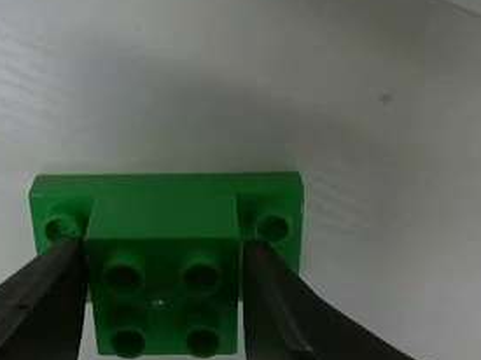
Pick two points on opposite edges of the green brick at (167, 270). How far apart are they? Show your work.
Real size ≈ 4.1 cm
Edge pixels: (166, 174), (168, 353)
Size in the image = sqrt((168 - 166)^2 + (353 - 174)^2) = 179 px
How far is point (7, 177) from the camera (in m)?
0.164
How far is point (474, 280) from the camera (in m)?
0.176
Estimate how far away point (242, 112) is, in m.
0.156
